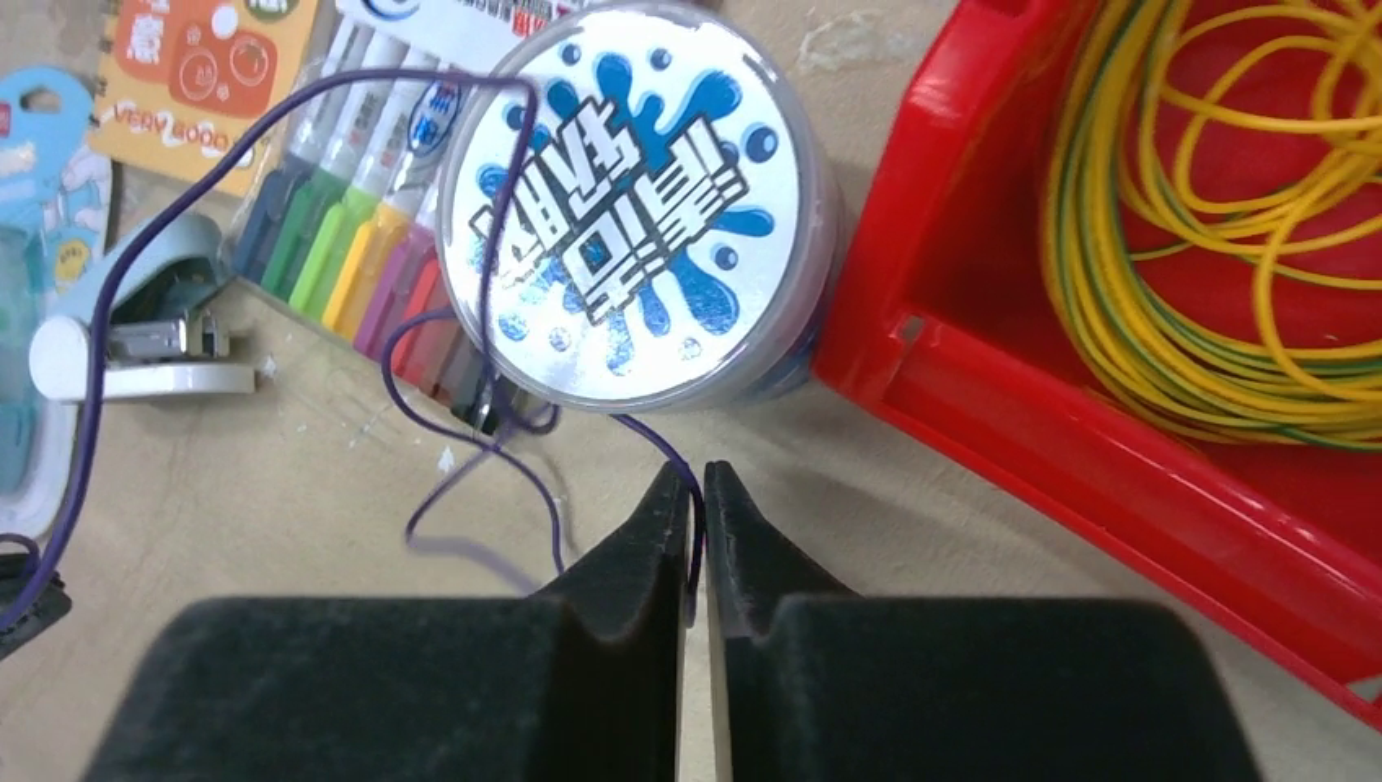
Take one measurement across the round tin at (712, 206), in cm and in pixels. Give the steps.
True size ≈ 5.1 cm
Opposite edges: (514, 206), (836, 206)
Size in pixels = 836 − 514 = 322 px
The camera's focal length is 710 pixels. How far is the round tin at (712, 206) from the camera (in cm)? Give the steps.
Depth = focal length × true size ÷ size in pixels = 710 × 5.1 ÷ 322 = 11.2 cm
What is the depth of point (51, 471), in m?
0.244
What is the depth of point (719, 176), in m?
0.104
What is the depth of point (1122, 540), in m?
0.121
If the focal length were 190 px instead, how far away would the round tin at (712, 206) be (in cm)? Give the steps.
Depth = focal length × true size ÷ size in pixels = 190 × 5.1 ÷ 322 = 3.0 cm
